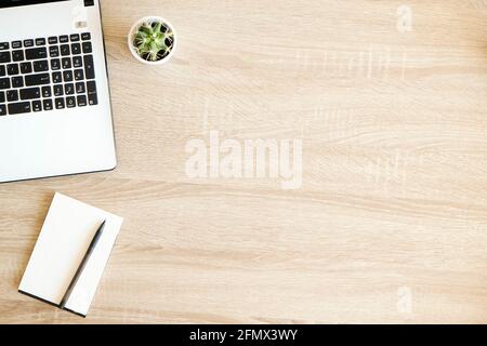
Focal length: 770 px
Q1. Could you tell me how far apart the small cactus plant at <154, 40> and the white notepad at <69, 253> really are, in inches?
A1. 12.5in

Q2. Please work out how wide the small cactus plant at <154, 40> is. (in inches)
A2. 2.1in

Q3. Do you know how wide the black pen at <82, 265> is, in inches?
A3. 0.3in

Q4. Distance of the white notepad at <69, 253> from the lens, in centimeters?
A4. 106.9cm

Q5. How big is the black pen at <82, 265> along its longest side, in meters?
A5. 0.135m

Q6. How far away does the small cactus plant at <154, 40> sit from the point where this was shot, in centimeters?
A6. 104.2cm

